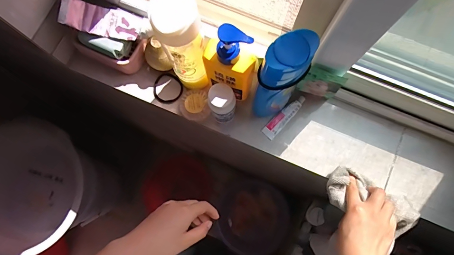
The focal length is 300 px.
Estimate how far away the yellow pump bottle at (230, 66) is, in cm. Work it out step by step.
Opposite edges: (207, 42), (256, 72)
Actual size ≈ 8.0 cm
Size in pixels = √((256 − 207)² + (72 − 42)²) = 57 px
Depth = focal length × actual size / size in pixels = 300 × 8.0 / 57 = 42.1 cm
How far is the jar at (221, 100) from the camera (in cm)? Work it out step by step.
Opposite edges: (221, 83), (222, 123)
Actual size ≈ 6.4 cm
Size in pixels = √((222 − 221)² + (123 − 83)²) = 40 px
Depth = focal length × actual size / size in pixels = 300 × 6.4 / 40 = 48.0 cm
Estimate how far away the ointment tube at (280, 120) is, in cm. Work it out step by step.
Opposite edges: (303, 96), (265, 136)
Actual size ≈ 9.4 cm
Size in pixels = √((303 − 265)² + (136 − 96)²) = 55 px
Depth = focal length × actual size / size in pixels = 300 × 9.4 / 55 = 51.3 cm
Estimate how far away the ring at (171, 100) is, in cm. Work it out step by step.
Opposite edges: (168, 72), (168, 103)
Actual size ≈ 5.6 cm
Size in pixels = 103 − 72 = 31 px
Depth = focal length × actual size / size in pixels = 300 × 5.6 / 31 = 54.2 cm
